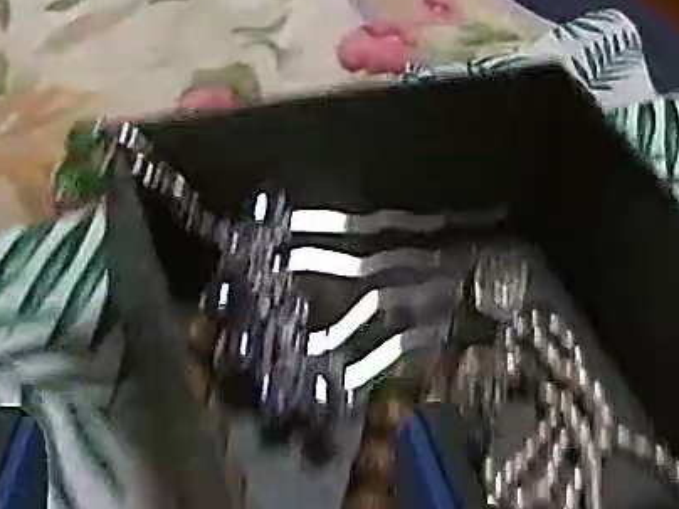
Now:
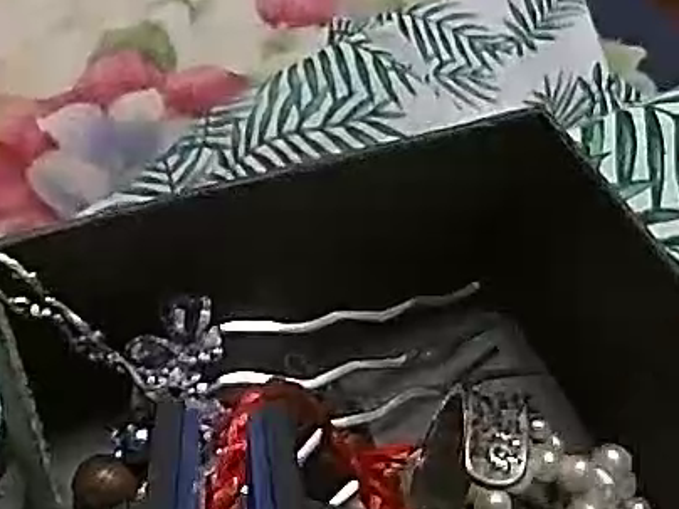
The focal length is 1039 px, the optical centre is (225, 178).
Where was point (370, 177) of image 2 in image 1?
[417, 104]
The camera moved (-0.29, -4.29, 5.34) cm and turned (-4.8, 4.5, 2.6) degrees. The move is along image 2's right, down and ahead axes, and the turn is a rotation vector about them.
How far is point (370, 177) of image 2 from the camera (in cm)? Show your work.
Same point in image 1: (417, 104)
Lens distortion: small
Corrected for the turn = (417, 104) rotated by (4.8, -4.5, -2.6) degrees = (330, 10)
Shift in y = 10 - 177 = -167 px
Pixels from centre = 10 - 178 = -168 px
Depth = (focal length * move down - pixels from centre * move ahead) / shift = (1039 * (-4.29) - (-168) * 5.34) / (-167) = (-4457.31 - (-897.12)) / (-167) = -3560.19 / (-167) = 21.3 cm
